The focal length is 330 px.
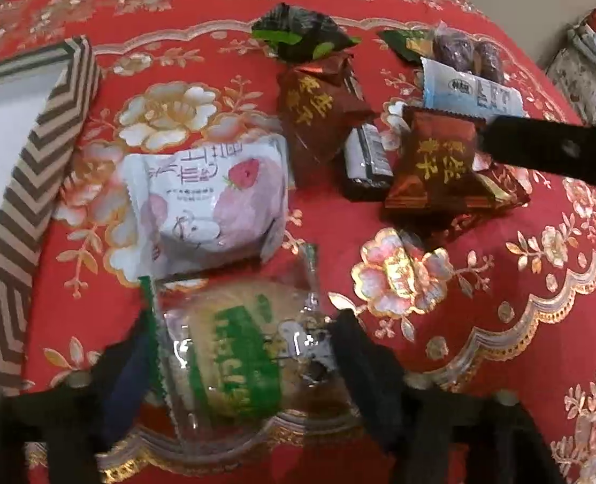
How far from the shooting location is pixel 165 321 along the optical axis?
104 millimetres

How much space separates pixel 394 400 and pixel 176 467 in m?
0.084

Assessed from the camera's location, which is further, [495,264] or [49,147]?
[495,264]

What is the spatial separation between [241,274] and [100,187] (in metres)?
0.083

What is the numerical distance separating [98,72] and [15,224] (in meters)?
0.118

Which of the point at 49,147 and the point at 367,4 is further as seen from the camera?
the point at 367,4

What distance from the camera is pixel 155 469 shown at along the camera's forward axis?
0.094m

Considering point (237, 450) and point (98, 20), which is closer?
point (237, 450)

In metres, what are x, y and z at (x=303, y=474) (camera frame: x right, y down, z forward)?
(0.006, 0.088, 0.103)

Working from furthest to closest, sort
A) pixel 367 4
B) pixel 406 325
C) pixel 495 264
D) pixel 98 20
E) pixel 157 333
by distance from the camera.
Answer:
pixel 367 4
pixel 98 20
pixel 495 264
pixel 406 325
pixel 157 333

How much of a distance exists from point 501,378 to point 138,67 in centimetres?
28.1

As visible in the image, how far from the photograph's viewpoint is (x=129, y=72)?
0.176 metres

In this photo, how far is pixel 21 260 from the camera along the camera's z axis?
99 mm

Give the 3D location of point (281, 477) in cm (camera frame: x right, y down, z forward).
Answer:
(-0.2, 8.9, 10.1)

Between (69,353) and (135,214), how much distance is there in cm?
7.0

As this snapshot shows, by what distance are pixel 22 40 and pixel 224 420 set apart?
0.366 meters

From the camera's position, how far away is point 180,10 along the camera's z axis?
0.219m

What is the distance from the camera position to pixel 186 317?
0.105m

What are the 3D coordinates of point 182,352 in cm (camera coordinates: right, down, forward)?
(-3.7, 3.7, 9.9)

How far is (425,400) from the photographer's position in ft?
0.236

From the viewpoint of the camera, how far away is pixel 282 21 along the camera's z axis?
0.172 metres

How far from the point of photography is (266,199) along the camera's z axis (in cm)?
12.5

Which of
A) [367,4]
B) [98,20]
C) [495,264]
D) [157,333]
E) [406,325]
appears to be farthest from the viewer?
[367,4]
